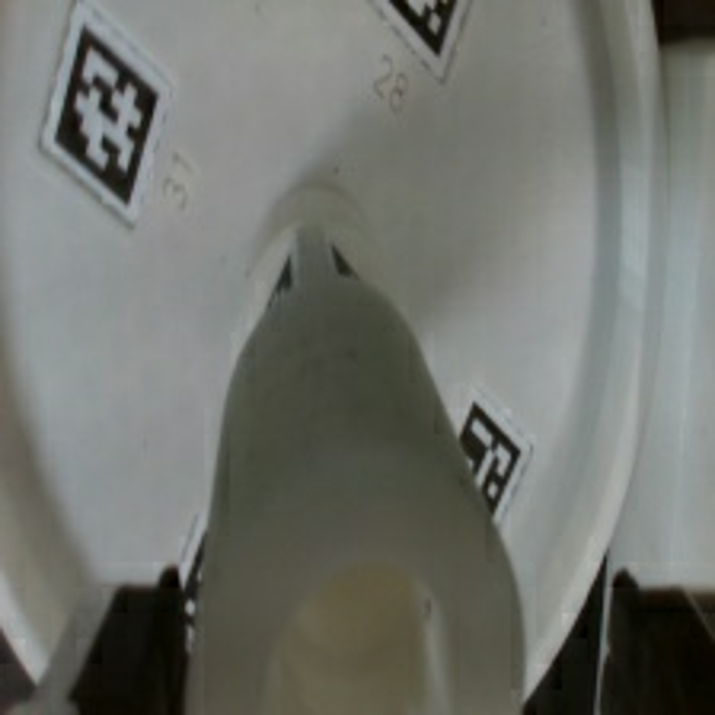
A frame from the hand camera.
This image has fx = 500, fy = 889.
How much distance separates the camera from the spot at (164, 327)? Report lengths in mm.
146 millimetres, roughly.

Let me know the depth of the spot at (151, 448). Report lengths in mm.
Approximately 152 millimetres.

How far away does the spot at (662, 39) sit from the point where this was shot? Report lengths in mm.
147 millimetres.

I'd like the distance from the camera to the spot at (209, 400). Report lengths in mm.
It's 152 millimetres away.

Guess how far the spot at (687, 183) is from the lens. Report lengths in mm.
Roughly 139 millimetres from the viewpoint.

